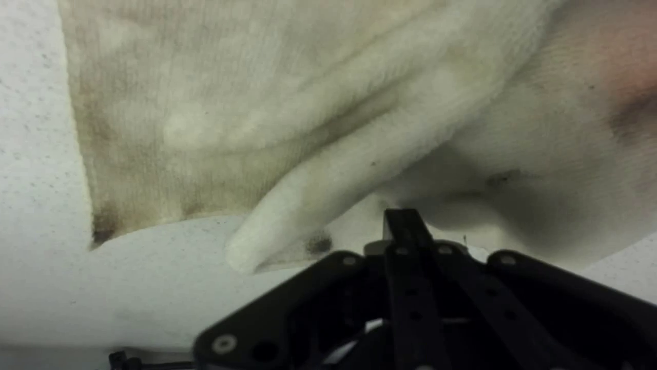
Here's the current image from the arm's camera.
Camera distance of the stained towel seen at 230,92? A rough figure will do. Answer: 14 centimeters
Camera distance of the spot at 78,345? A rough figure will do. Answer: 51 centimeters
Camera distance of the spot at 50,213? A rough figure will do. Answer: 22 centimeters
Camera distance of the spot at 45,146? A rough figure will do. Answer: 17 centimeters
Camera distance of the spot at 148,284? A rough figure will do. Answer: 31 centimeters
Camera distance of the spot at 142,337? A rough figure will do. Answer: 46 centimeters
